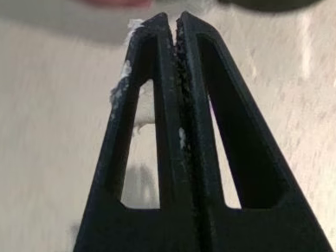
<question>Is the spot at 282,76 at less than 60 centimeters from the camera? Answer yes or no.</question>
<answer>yes</answer>
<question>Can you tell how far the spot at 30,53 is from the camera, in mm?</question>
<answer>~535 millimeters</answer>
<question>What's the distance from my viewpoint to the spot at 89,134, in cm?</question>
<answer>~49.3 centimeters</answer>
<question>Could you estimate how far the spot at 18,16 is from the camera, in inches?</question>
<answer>~21.7 inches</answer>
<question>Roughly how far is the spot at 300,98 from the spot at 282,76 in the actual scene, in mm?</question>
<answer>~23 millimeters</answer>
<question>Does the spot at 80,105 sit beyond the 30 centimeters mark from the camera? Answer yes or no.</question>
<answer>yes</answer>
